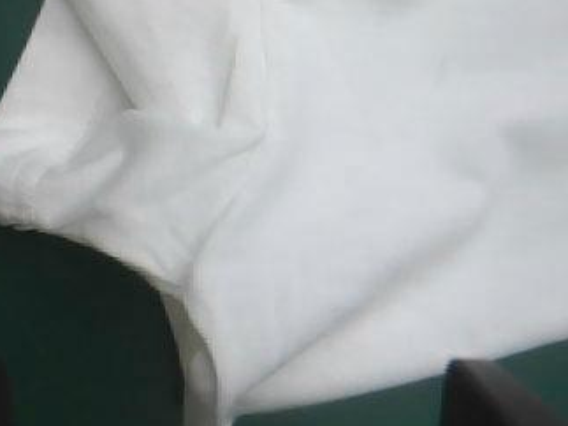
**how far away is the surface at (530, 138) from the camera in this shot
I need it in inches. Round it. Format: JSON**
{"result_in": 10}

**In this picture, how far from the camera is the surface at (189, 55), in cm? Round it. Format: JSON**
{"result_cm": 21}

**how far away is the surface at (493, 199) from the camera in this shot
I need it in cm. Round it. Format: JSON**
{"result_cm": 25}

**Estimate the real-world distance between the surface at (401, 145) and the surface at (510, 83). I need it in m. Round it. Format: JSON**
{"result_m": 0.04}

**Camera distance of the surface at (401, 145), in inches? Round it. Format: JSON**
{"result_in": 10}

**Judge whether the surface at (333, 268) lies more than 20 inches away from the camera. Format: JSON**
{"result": false}

